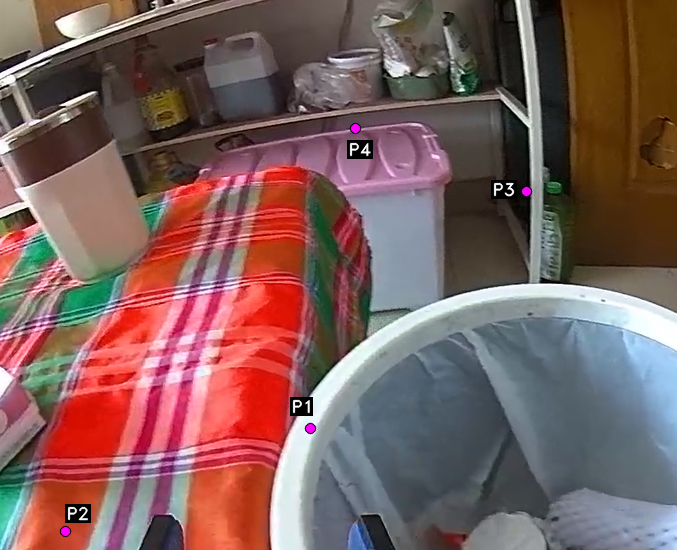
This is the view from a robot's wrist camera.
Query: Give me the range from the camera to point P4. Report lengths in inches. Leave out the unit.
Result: 49
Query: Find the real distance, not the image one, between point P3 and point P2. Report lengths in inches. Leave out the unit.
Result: 48
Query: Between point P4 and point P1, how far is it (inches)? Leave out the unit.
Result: 44
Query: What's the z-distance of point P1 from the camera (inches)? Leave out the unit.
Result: 8
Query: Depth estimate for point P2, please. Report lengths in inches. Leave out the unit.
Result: 7
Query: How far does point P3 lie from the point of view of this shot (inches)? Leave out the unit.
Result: 47
